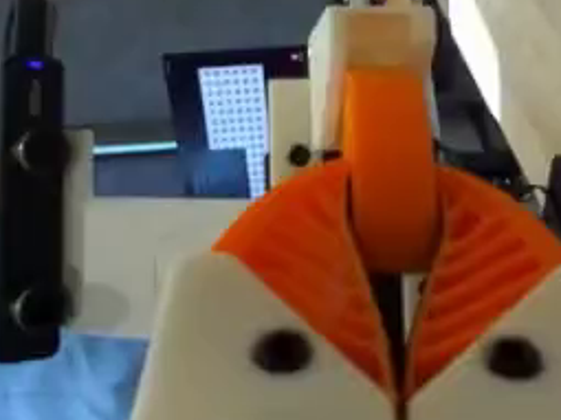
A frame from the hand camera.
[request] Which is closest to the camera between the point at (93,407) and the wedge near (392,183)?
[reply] wedge near (392,183)
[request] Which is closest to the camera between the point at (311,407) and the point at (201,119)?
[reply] point at (311,407)
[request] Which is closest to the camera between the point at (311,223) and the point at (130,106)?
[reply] point at (311,223)
